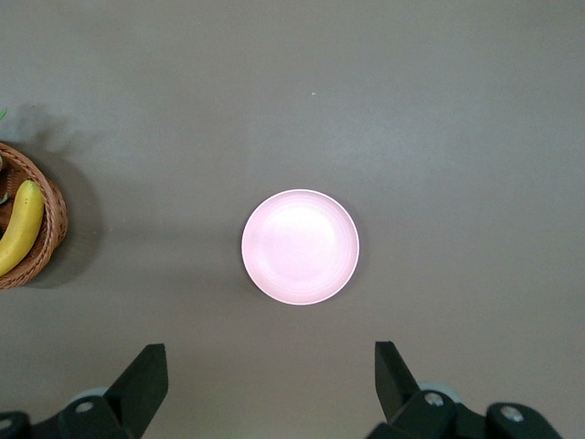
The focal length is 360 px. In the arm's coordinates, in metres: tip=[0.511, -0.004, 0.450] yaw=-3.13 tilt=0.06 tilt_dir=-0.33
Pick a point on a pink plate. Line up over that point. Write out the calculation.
Pink plate: pixel (301, 247)
Where the gripper would land: (300, 230)
Gap right in the image ≈ 0.001 m
Gap up in the image ≈ -0.028 m
Image right, in the arm's axes = (cos(yaw), sin(yaw)) = (cos(-3.13), sin(-3.13)) = (-1.000, -0.012)
Image up, in the arm's axes = (-sin(yaw), cos(yaw)) = (0.012, -1.000)
Move = gap right · image right + gap up · image up = 0.001 · (-1.000, -0.012) + (-0.028) · (0.012, -1.000) = (-0.001, 0.028) m
Goal = tip + move = (0.511, -0.004) + (-0.001, 0.028) = (0.510, 0.024) m
Length of the move = √((-0.001)² + 0.028²) = 0.028 m
Lined up already (within 0.02 m)? 0.028 ≥ 0.02, so no
